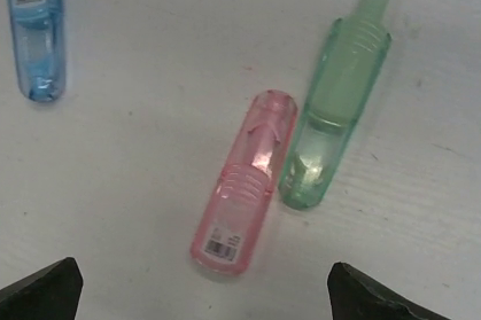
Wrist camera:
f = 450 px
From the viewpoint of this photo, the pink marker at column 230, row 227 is 20.0 cm away.
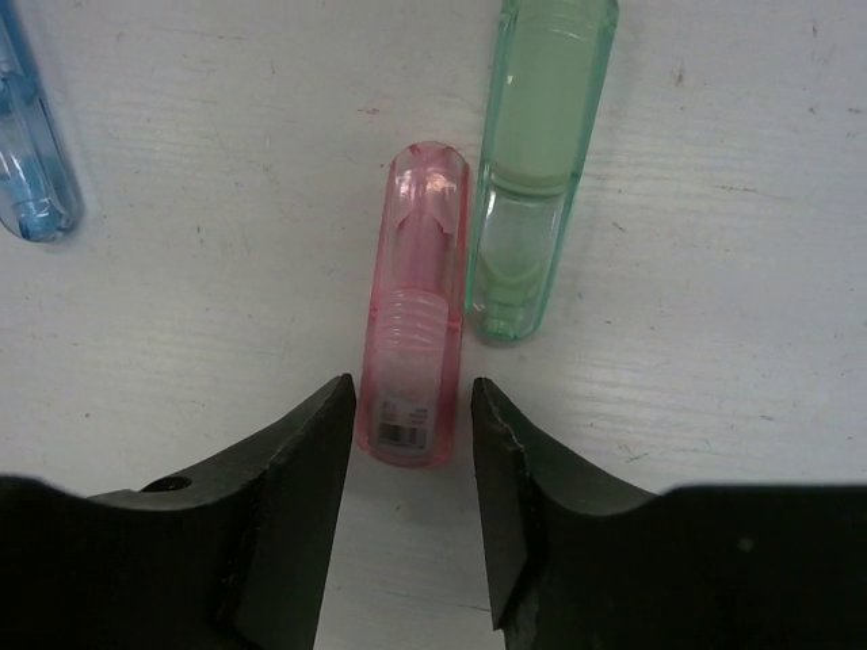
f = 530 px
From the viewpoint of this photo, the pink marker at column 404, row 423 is 14.3 cm away.
